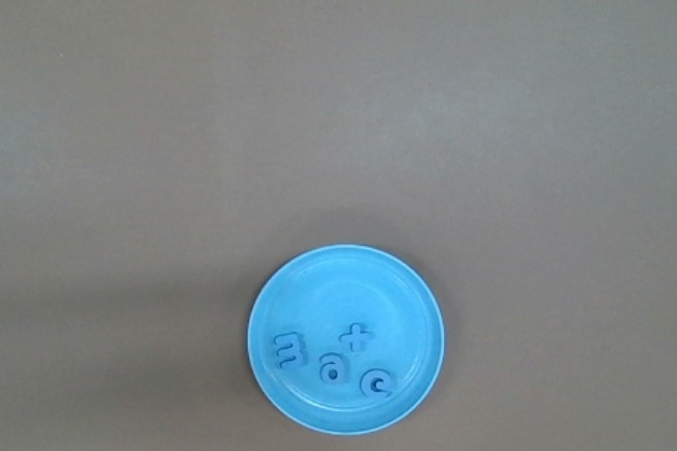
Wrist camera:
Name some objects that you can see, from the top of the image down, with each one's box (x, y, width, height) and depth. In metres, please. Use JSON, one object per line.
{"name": "blue plate", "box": [248, 245, 197, 190], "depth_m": 0.592}
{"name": "blue toy letter", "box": [339, 323, 34, 29], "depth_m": 0.591}
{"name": "blue toy letter", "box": [273, 333, 34, 35], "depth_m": 0.593}
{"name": "blue toy letter", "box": [320, 354, 27, 31], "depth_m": 0.597}
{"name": "blue toy letter", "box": [360, 370, 35, 29], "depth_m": 0.596}

